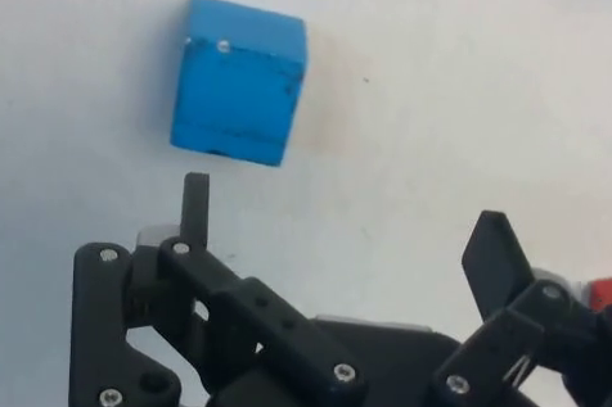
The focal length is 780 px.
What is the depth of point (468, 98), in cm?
37.5
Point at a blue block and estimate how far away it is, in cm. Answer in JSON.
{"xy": [244, 54], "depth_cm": 31.5}
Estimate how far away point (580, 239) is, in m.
0.42
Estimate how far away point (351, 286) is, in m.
0.45
